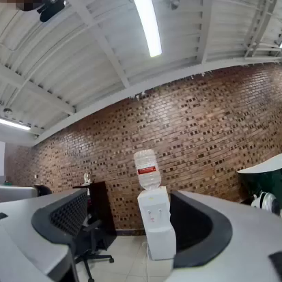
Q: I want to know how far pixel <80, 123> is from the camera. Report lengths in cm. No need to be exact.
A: I'd estimate 196 centimetres.
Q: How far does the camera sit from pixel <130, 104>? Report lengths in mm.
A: About 1845 millimetres.
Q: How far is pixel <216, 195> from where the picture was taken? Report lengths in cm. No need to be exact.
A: Depth: 132 centimetres.
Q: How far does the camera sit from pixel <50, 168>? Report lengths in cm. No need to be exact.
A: Its depth is about 189 centimetres.
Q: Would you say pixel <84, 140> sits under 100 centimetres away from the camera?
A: nope
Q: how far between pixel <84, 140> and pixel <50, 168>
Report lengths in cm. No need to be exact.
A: About 122 centimetres apart.
